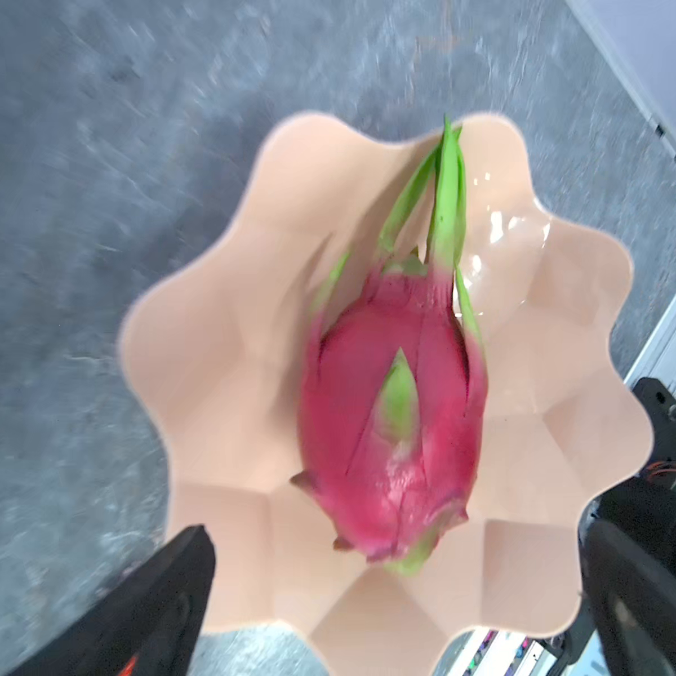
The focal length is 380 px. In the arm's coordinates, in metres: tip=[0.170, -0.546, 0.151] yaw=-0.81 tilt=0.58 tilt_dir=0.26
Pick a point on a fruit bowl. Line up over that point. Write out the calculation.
Fruit bowl: at (212, 334)
Where the gripper would land: (344, 486)
Error right in the image ≈ -0.050 m
Error up in the image ≈ 0.053 m
Image right, in the arm's axes = (cos(yaw), sin(yaw)) = (cos(-0.81), sin(-0.81)) = (0.689, -0.724)
Image up, in the arm's axes = (-sin(yaw), cos(yaw)) = (0.724, 0.689)
Move = error right · image right + error up · image up = -0.050 · (0.689, -0.724) + 0.053 · (0.724, 0.689) = (0.004, 0.073) m
Goal = tip + move = (0.170, -0.546) + (0.004, 0.073) = (0.174, -0.473) m
Length of the move = √(0.004² + 0.073²) = 0.073 m
Lined up to begin with (within 0.02 m)? 0.073 ≥ 0.02, so no
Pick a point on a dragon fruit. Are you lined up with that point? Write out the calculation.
Dragon fruit: at (396, 376)
Where the gripper would land: (344, 486)
Error right in the image ≈ 0.017 m
Error up in the image ≈ 0.038 m
Image right, in the arm's axes = (cos(yaw), sin(yaw)) = (cos(-0.81), sin(-0.81)) = (0.689, -0.724)
Image up, in the arm's axes = (-sin(yaw), cos(yaw)) = (0.724, 0.689)
Move = error right · image right + error up · image up = 0.017 · (0.689, -0.724) + 0.038 · (0.724, 0.689) = (0.039, 0.014) m
Goal = tip + move = (0.170, -0.546) + (0.039, 0.014) = (0.209, -0.532) m
Length of the move = √(0.039² + 0.014²) = 0.041 m
Lined up (within 0.02 m)? 0.041 ≥ 0.02, so no
